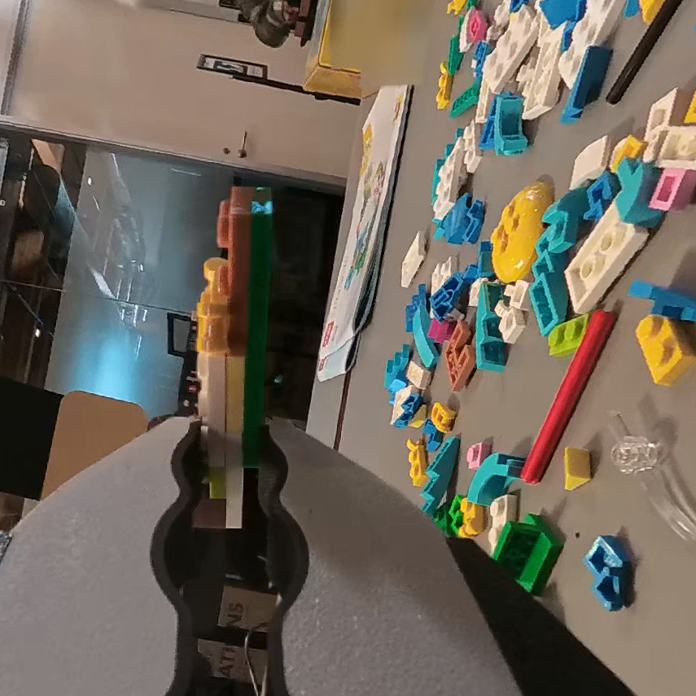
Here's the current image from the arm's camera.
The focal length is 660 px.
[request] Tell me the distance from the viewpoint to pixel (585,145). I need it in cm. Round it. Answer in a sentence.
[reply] The range from the camera to pixel (585,145) is 22 centimetres.
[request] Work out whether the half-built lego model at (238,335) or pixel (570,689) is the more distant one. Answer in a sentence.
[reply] Of the half-built lego model at (238,335) and pixel (570,689), the one farther from the camera is the half-built lego model at (238,335).
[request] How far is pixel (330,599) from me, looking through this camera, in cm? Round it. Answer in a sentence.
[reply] The camera depth at pixel (330,599) is 8 centimetres.
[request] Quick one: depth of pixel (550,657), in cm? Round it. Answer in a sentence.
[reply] The camera sees pixel (550,657) at a depth of 8 centimetres.
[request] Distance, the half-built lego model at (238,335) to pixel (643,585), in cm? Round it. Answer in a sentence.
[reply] The segment joining the half-built lego model at (238,335) and pixel (643,585) has a length of 10 centimetres.
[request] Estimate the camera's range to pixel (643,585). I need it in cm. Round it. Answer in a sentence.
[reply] Pixel (643,585) lies at roughly 14 centimetres from the camera.
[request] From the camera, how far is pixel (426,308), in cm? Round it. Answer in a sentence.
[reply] The estimated depth of pixel (426,308) from the camera is 32 centimetres.
